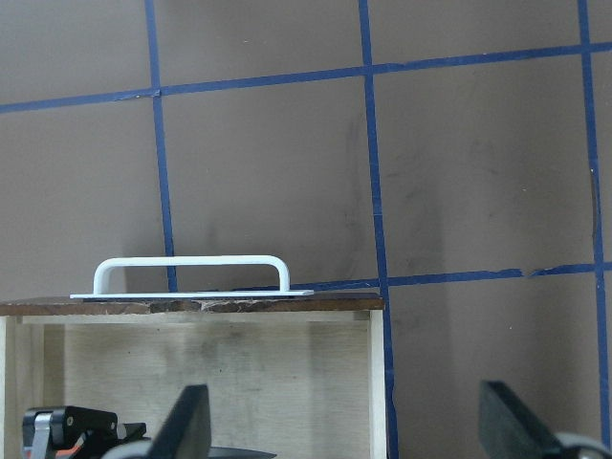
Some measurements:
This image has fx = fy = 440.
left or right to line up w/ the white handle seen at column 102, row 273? left
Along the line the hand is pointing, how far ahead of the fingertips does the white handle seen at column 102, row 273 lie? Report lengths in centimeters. about 21.8 cm
